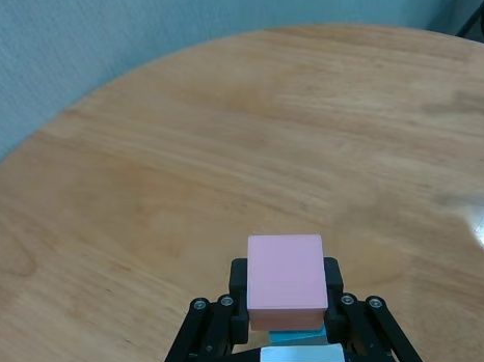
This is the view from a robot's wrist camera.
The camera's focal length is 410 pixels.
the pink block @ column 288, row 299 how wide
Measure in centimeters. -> Around 2.8 cm.
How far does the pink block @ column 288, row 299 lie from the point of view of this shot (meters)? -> Around 0.142 m.
